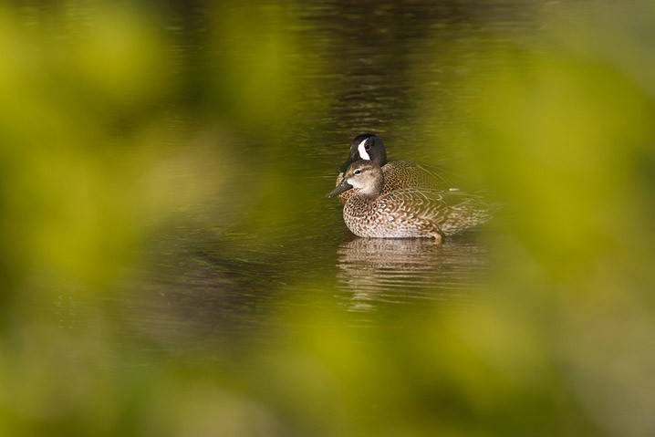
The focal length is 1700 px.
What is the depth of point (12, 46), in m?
1.62
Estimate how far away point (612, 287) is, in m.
1.55
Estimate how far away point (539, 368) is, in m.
1.58
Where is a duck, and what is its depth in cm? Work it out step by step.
Position in the image: (406, 207)
Endpoints: (326, 194), (488, 220)
Size in the image = sqrt((488 - 326)^2 + (220 - 194)^2) = 164 px
Physical size: about 32.0 cm
Depth = focal length * physical size / size in the image = 1700 * 32.0 / 164 = 331.7 cm
